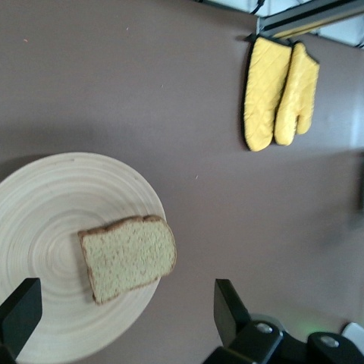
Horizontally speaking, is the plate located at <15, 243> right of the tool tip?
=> No
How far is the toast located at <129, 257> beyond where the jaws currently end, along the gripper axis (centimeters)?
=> About 28.7cm
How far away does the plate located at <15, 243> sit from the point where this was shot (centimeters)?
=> About 38.1cm
